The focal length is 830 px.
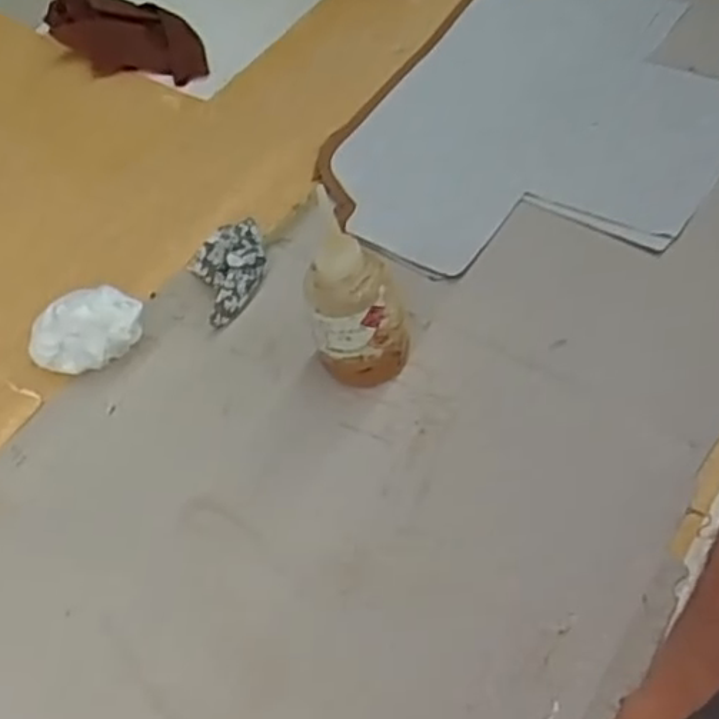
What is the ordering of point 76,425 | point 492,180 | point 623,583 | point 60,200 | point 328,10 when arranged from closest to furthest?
1. point 623,583
2. point 76,425
3. point 492,180
4. point 60,200
5. point 328,10

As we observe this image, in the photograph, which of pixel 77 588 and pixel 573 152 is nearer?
pixel 77 588

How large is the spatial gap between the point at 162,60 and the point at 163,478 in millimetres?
466

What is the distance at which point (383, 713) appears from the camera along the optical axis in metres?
0.472

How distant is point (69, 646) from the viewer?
1.716 feet

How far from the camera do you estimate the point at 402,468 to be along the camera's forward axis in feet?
1.812

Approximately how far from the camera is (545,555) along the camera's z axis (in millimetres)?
506

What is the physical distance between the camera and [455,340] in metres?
0.599

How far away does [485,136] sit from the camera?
2.322 ft

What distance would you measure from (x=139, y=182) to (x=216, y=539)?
0.361 metres

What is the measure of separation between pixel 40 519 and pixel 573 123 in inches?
20.48

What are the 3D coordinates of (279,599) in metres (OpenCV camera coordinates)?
(-0.050, 0.150, 0.524)

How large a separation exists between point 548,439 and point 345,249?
0.603ft

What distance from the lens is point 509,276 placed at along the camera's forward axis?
0.623 metres

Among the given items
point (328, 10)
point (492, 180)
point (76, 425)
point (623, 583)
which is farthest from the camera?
point (328, 10)

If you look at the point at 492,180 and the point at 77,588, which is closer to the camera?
the point at 77,588

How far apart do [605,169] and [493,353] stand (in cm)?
20.2

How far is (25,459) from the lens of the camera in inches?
23.74

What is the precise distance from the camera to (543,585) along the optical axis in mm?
494

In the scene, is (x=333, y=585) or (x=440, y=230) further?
(x=440, y=230)

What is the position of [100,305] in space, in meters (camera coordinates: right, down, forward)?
(-0.186, -0.039, 0.602)

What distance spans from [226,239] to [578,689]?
15.74 inches

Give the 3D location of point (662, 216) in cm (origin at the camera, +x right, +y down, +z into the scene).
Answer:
(23.1, -10.9, 62.5)
